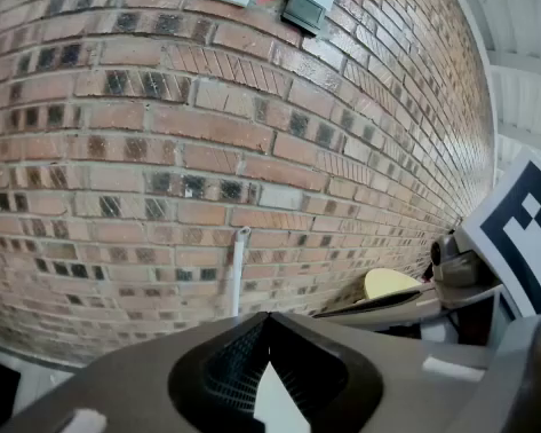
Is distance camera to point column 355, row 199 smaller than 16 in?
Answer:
no
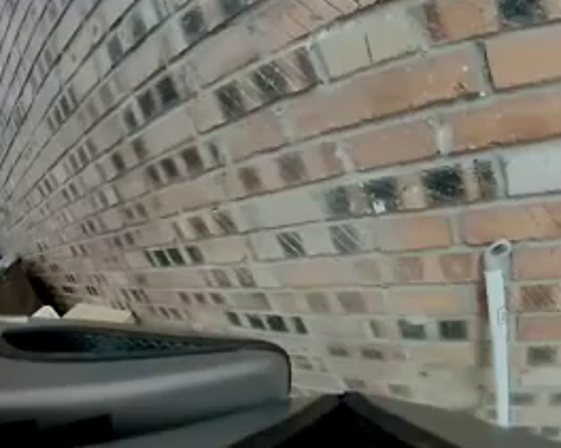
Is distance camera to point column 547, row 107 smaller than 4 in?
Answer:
no
